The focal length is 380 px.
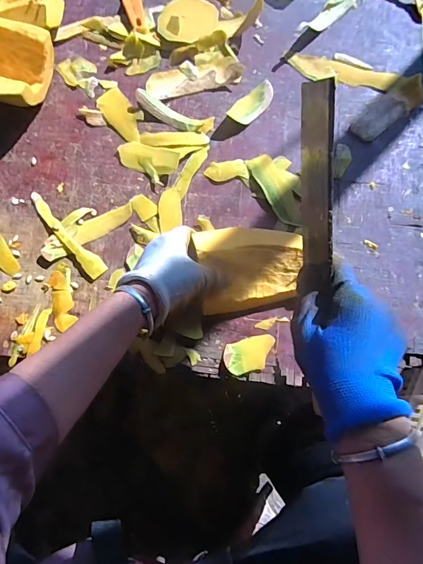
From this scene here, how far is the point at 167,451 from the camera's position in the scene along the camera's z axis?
0.752m

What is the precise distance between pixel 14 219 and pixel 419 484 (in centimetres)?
52.3

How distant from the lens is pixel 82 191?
0.515m

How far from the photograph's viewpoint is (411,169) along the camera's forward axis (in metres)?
0.556

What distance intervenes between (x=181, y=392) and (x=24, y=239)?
17.75 inches

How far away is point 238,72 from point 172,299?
38.5 cm

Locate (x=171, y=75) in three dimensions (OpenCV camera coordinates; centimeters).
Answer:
(-6.0, -30.0, 57.2)

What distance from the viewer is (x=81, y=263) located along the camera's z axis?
478 mm

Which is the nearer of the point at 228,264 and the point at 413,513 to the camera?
the point at 413,513

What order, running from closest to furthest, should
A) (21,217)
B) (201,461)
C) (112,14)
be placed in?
(21,217)
(112,14)
(201,461)

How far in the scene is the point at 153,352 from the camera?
448 mm

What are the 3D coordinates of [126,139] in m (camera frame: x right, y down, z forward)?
(-0.121, -0.199, 0.541)

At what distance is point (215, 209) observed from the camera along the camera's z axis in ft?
1.710

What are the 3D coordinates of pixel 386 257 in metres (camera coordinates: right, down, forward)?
(0.227, -0.031, 0.512)

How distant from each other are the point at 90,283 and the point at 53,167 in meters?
0.178

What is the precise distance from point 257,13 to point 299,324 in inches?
20.52

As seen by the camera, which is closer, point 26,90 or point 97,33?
point 26,90

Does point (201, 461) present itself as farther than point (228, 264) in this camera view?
Yes

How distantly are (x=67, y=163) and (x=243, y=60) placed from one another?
310 millimetres

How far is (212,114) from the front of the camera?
0.561 m

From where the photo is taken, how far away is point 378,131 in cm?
57.0

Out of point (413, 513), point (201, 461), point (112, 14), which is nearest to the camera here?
point (413, 513)

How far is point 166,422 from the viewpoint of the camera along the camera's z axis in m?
0.769
